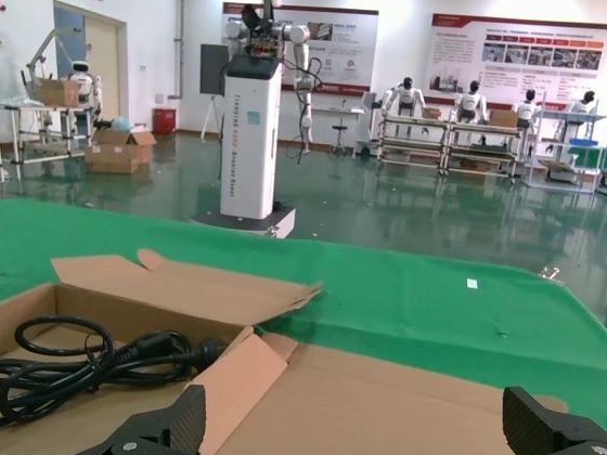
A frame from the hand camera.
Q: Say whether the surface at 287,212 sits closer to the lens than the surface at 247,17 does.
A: no
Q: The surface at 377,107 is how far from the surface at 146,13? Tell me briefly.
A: Approximately 12.4 ft.
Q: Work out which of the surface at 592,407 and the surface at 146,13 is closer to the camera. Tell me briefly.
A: Closer: the surface at 592,407
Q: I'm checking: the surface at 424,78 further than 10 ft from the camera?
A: yes
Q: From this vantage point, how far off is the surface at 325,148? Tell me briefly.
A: Looks like 22.4 ft.
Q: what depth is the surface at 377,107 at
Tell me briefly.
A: Approximately 20.5 ft.
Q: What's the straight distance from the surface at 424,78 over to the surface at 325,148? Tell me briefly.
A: 6.1 ft
